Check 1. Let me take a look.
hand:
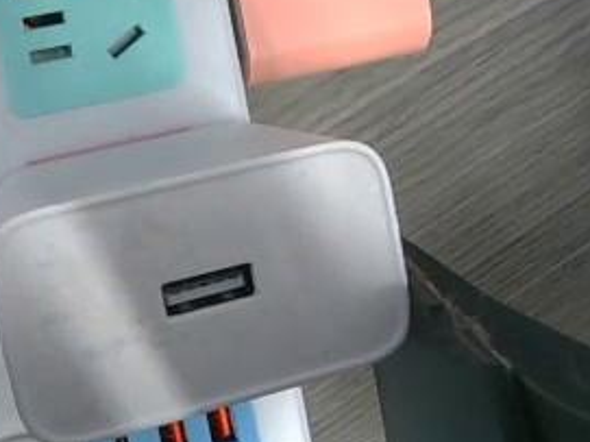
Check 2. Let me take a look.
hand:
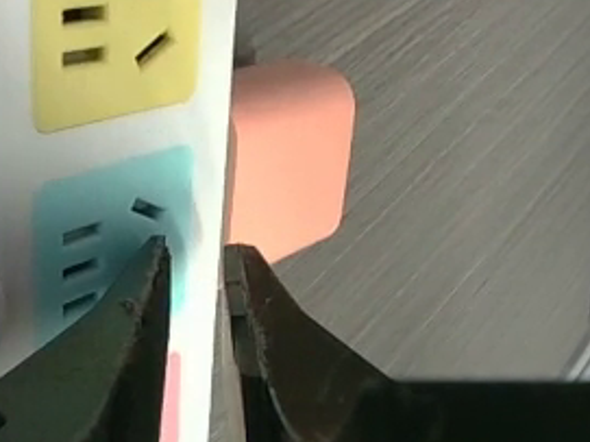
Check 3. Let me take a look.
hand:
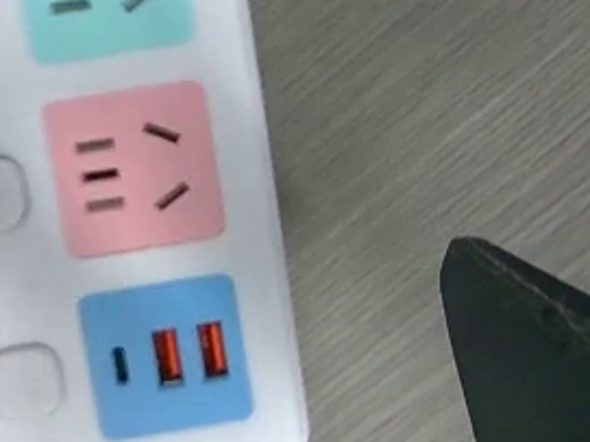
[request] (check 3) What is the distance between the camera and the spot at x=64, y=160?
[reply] 0.174 metres
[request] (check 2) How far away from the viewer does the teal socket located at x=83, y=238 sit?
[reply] 0.133 metres
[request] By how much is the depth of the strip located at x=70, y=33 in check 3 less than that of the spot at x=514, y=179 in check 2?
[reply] 0.196 metres
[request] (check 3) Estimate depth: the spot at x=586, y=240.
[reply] 0.226 metres
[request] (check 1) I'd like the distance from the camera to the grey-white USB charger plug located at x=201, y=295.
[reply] 0.110 metres
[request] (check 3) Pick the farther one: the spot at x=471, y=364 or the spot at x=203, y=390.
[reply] the spot at x=203, y=390
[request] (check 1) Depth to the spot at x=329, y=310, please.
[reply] 0.116 metres
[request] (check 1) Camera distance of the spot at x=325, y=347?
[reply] 0.117 metres
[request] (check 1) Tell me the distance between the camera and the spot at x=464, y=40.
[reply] 0.213 metres
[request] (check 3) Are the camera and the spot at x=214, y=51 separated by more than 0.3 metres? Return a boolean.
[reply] false
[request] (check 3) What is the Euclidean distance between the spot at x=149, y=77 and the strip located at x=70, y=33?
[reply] 0.018 metres
